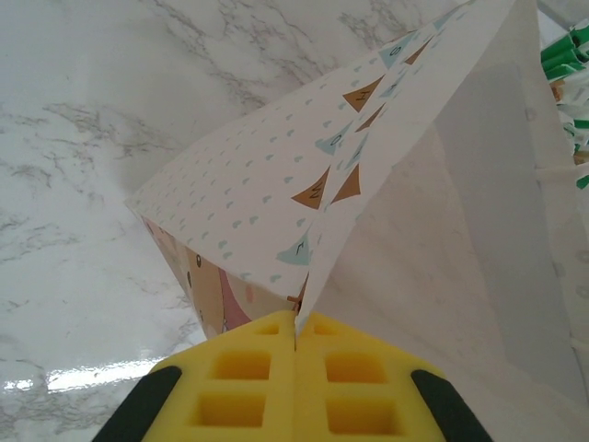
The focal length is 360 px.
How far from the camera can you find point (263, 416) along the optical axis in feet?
0.17

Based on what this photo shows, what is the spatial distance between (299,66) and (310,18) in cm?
5.4

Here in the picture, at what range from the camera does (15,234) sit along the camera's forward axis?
270mm

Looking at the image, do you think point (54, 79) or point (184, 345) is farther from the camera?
point (184, 345)

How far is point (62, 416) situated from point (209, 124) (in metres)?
0.28

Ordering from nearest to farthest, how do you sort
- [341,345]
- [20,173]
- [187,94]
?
1. [341,345]
2. [20,173]
3. [187,94]

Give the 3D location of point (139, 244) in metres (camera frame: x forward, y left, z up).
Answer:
(0.318, 0.136, -0.022)

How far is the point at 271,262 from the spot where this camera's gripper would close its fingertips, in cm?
2.4

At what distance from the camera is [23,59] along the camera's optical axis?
26.3cm

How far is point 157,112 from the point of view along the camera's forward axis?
31.5 cm

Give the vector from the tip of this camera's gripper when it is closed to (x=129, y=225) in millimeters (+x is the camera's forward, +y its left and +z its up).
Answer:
(217, 144, 25)

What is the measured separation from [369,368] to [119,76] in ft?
1.03

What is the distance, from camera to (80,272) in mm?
296

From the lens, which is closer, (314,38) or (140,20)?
(140,20)

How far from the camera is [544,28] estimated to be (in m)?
0.65

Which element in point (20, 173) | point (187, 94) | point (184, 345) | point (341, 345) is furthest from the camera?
point (184, 345)

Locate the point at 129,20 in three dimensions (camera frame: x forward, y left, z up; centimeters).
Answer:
(29.6, 13.7, 16.6)

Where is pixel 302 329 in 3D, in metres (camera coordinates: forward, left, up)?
(0.079, -0.002, -0.024)

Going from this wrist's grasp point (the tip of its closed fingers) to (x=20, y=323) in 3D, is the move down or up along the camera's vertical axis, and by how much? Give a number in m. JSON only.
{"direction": "down", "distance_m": 0.051}

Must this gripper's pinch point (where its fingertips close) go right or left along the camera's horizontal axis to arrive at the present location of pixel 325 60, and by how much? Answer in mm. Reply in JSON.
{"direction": "right", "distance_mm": 35}

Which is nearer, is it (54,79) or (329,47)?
(54,79)

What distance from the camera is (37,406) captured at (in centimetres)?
28.9

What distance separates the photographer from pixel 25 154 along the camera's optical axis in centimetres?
26.9

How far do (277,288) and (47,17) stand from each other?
11.81 inches

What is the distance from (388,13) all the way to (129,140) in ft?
1.15

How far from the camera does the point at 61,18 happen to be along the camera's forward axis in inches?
10.73

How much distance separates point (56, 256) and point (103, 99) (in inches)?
5.22
